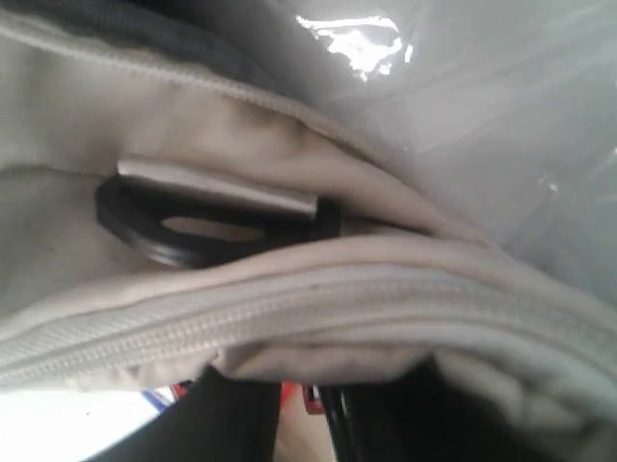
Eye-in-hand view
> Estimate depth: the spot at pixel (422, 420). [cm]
Maybe 6.8 cm.
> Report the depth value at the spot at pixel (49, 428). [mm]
Looks like 271 mm.
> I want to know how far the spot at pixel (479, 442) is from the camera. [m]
It's 0.062 m away.
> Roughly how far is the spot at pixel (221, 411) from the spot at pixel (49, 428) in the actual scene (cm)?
Approximately 25.8 cm.
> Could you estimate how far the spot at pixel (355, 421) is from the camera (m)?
0.070 m.
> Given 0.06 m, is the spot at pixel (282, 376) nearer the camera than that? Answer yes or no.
no
